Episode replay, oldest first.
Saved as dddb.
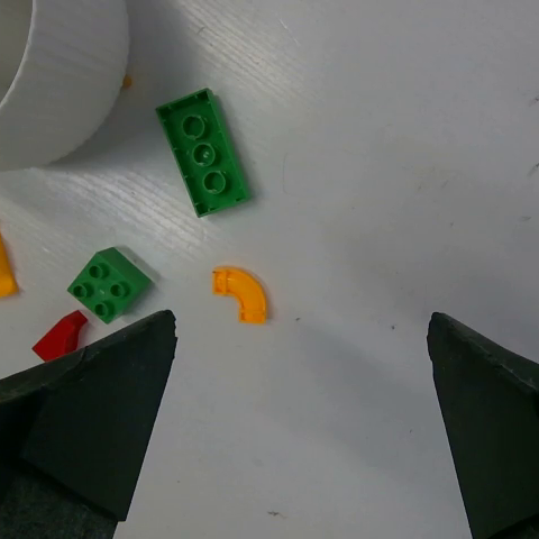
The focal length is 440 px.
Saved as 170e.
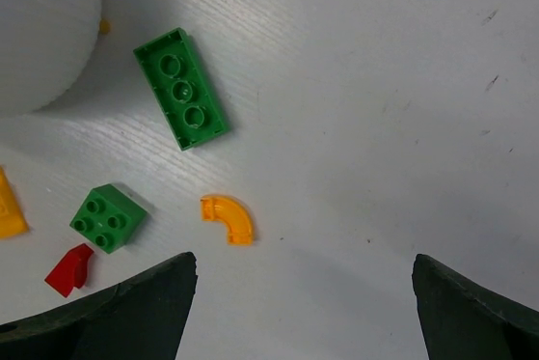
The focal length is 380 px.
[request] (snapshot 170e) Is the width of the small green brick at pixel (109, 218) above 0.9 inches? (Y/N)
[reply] Y
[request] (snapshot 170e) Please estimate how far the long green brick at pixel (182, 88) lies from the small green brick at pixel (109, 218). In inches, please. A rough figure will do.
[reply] 4 inches
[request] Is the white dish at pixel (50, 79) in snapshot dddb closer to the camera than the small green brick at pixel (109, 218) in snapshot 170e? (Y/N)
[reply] Y
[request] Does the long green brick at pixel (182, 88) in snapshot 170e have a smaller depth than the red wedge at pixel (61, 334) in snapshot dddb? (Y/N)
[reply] Y
